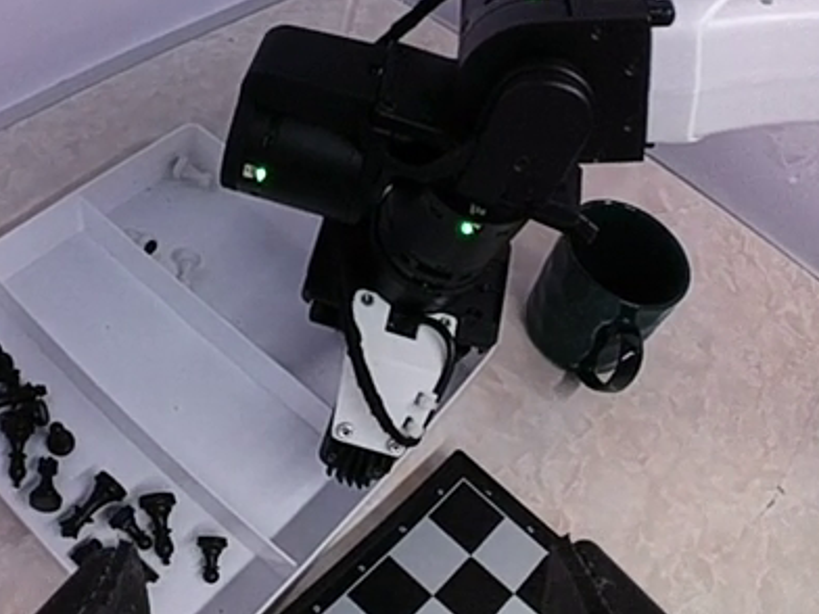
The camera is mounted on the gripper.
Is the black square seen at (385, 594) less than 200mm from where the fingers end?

No

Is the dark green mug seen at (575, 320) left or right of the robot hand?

right

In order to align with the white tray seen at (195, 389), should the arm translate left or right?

left

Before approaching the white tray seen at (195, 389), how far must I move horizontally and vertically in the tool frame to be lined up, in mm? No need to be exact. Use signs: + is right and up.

(-80, -185)

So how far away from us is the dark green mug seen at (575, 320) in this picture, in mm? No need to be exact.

437

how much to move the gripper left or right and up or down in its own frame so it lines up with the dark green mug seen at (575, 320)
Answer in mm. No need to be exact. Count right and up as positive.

(149, -161)

